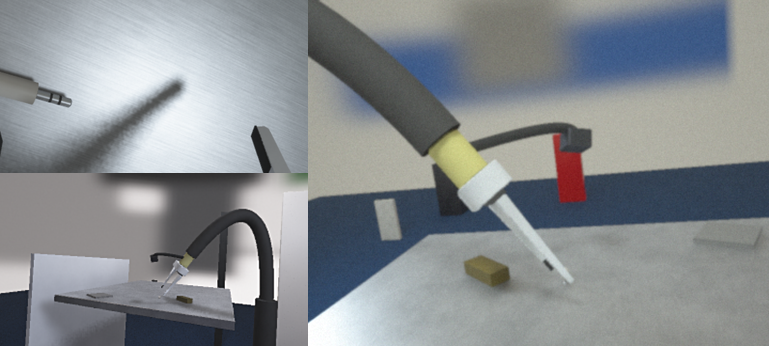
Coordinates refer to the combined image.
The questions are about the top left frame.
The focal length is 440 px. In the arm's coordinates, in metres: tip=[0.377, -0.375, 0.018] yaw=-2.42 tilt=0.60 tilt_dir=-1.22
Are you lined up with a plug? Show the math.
Plug: at (5, 85)
Where the gripper would land if lowered vertically: (108, 114)
Error right in the picture: about -0.039 m
Error up in the picture: about 0.016 m
Picture right, in the arm's axes = (cos(yaw), sin(yaw)) = (cos(-2.42), sin(-2.42)) = (-0.751, -0.661)
Picture up, in the arm's axes = (-sin(yaw), cos(yaw)) = (0.661, -0.751)
Move = error right * picture right + error up * picture up = -0.039 * (-0.751, -0.661) + 0.016 * (0.661, -0.751) = (0.040, 0.014) m
Target = tip + move = (0.377, -0.375) + (0.040, 0.014) = (0.417, -0.361) m
Distance to move = sqrt(0.040^2 + 0.014^2) = 0.042 m
Lined up (within 0.02 m)? 0.042 >= 0.02, so no
